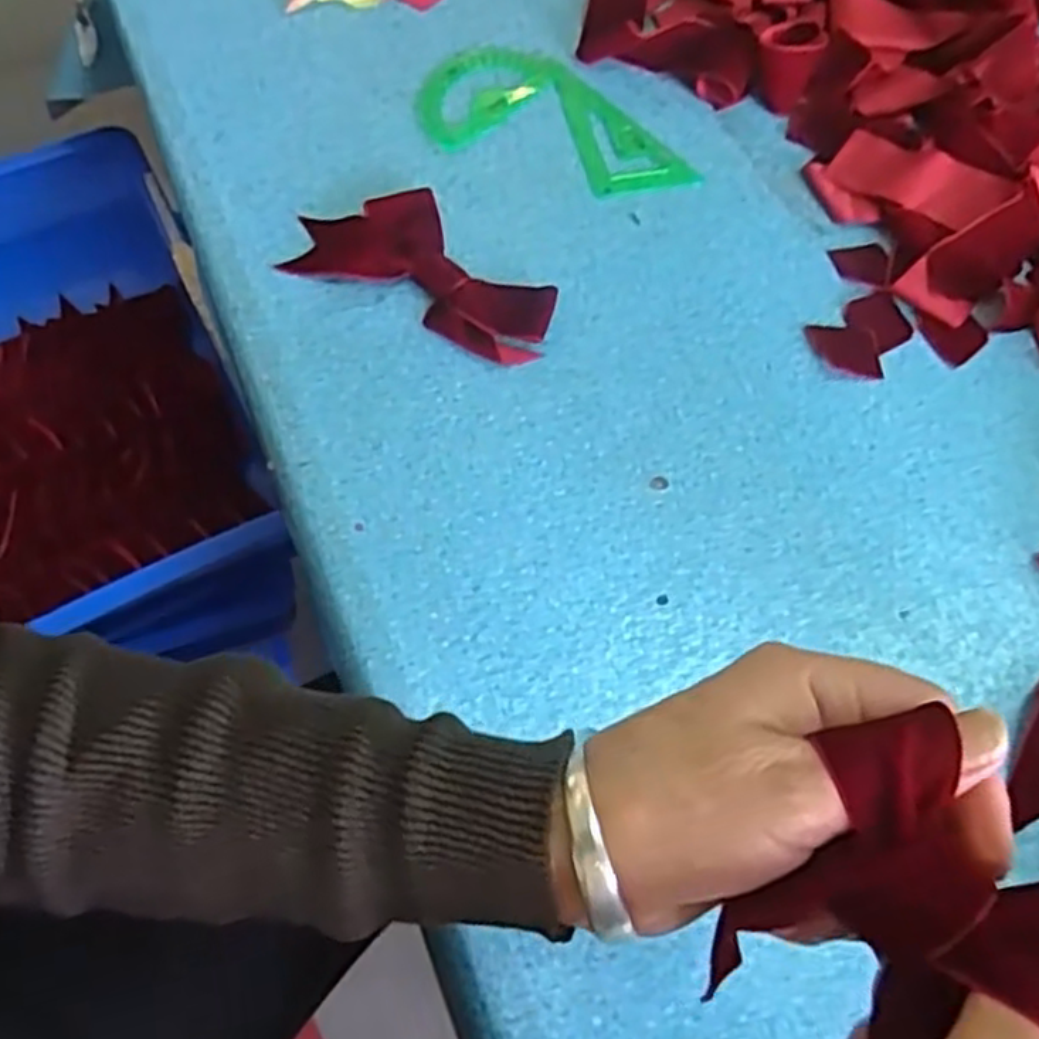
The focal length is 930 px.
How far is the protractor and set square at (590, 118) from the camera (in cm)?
55.8
